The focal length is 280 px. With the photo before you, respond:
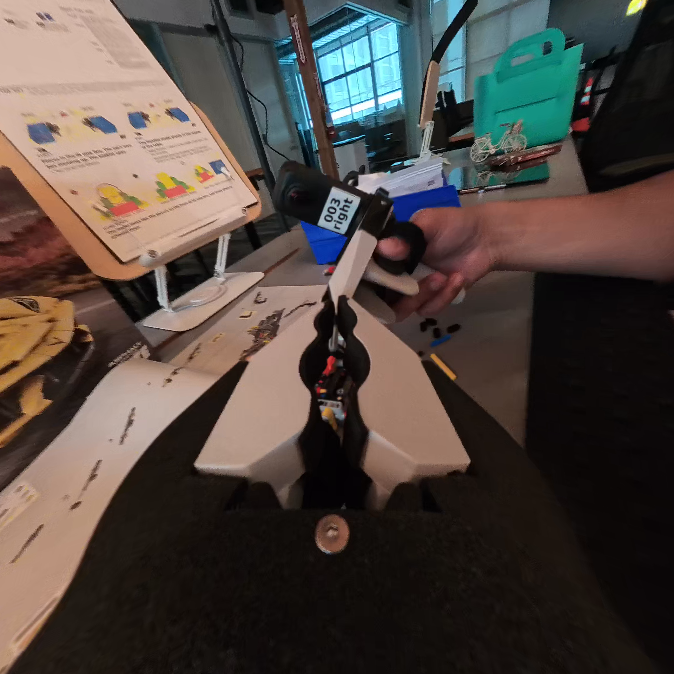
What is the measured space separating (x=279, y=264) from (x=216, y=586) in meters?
0.67

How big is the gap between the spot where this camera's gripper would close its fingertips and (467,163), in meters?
1.30

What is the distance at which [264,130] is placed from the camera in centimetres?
475.6

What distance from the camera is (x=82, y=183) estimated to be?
0.38m

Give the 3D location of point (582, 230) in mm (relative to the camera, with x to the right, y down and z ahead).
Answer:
(223, -97, 257)

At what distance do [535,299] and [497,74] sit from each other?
1.17 metres

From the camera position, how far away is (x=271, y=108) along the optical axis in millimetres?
4880

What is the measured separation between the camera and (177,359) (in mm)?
413

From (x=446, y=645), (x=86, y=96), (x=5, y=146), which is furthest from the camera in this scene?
(x=86, y=96)

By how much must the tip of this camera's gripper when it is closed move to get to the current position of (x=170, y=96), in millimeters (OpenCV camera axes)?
(-289, -403, 338)

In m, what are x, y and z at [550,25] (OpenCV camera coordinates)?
(3.248, -4.743, 4.300)

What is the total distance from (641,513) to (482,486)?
0.16 m

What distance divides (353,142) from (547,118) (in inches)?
180.32

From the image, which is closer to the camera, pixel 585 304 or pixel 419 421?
pixel 419 421

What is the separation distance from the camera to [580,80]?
3.96 meters

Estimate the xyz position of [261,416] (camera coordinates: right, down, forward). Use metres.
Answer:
(-0.020, 0.021, 0.076)

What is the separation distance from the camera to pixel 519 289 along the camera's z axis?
1.171ft

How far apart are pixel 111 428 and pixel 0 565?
0.12 metres

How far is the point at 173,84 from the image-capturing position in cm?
50.0

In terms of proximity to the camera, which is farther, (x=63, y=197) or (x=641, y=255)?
(x=63, y=197)

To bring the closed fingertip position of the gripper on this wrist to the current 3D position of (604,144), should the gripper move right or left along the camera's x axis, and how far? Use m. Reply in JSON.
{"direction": "right", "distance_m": 0.940}

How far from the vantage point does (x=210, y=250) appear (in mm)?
3804

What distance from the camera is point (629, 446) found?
168 mm

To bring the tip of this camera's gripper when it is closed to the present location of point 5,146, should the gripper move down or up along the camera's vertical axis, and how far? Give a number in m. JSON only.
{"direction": "up", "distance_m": 0.214}

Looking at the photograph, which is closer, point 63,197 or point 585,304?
point 585,304

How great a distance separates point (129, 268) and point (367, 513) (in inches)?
18.90

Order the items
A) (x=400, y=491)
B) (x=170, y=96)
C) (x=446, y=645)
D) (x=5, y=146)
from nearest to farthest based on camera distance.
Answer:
(x=446, y=645) → (x=400, y=491) → (x=5, y=146) → (x=170, y=96)
